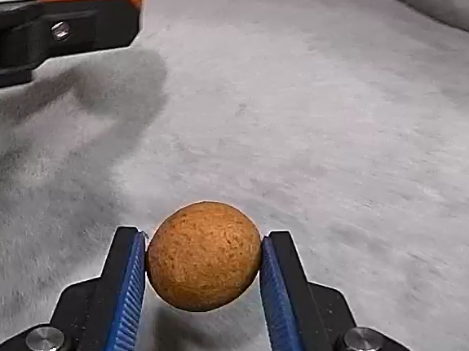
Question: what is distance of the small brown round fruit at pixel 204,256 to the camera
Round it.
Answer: About 11 centimetres.

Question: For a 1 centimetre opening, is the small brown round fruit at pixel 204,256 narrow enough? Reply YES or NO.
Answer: NO.

